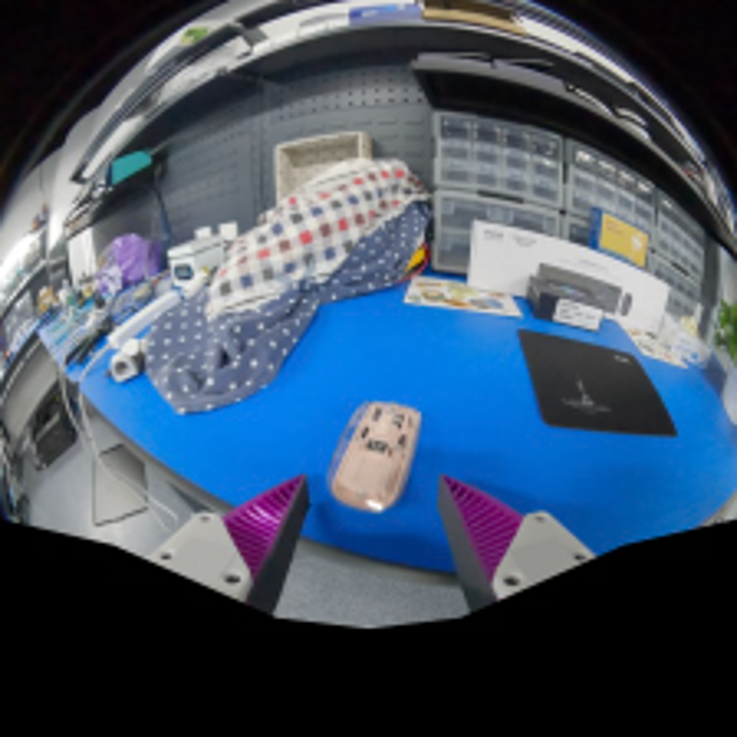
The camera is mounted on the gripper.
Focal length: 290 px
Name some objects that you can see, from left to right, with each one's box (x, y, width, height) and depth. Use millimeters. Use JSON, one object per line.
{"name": "polka dot cloth", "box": [145, 201, 286, 214], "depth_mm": 342}
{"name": "woven basket", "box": [273, 132, 99, 69], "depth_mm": 664}
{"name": "beige computer mouse", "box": [329, 401, 92, 112], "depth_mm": 213}
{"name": "printed paper card", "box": [405, 276, 118, 40], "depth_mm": 530}
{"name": "clear plastic drawer cabinet", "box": [431, 191, 128, 82], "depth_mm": 526}
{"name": "clear plastic drawer cabinet", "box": [434, 112, 129, 95], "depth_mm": 436}
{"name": "white product box", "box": [467, 220, 201, 112], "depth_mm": 492}

